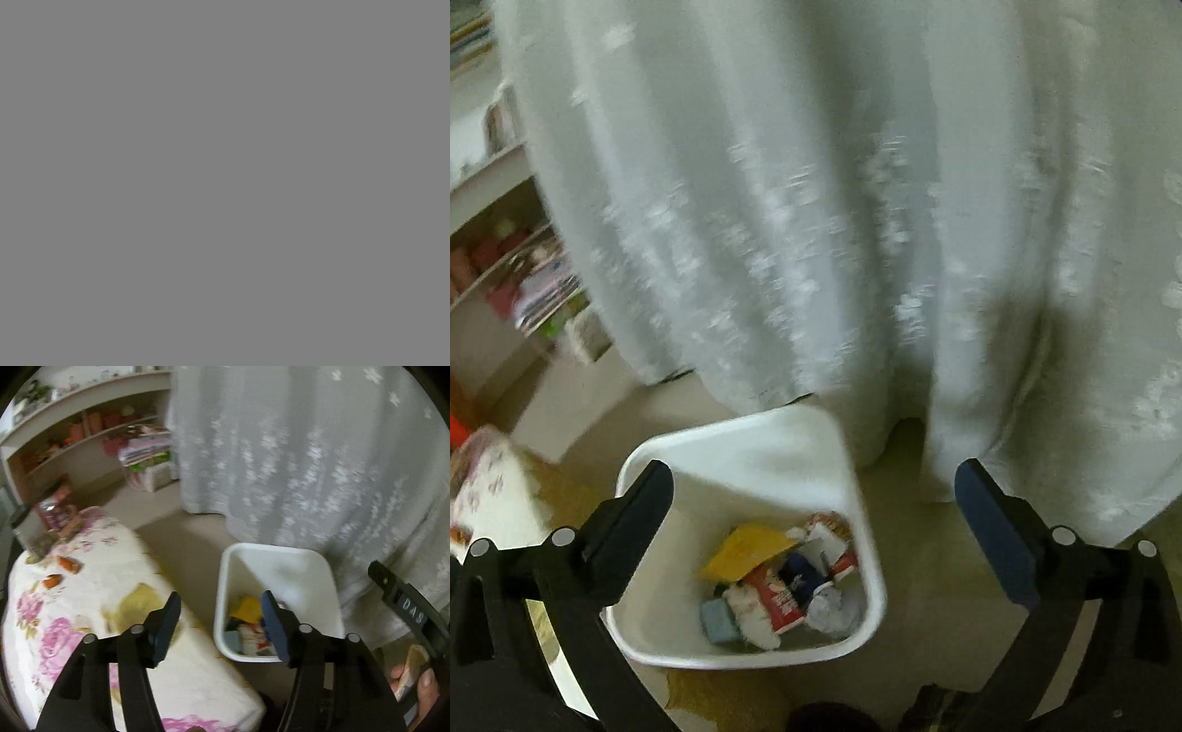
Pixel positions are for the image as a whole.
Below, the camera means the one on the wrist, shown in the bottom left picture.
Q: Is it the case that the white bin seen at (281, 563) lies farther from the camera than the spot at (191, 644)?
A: yes
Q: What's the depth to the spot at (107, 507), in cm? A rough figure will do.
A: approx. 88 cm
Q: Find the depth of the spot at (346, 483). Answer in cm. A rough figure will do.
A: approx. 26 cm
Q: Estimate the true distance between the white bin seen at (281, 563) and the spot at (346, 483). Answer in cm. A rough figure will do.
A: approx. 23 cm
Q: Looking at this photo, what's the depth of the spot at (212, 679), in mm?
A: approx. 193 mm
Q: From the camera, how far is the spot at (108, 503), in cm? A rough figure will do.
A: approx. 91 cm
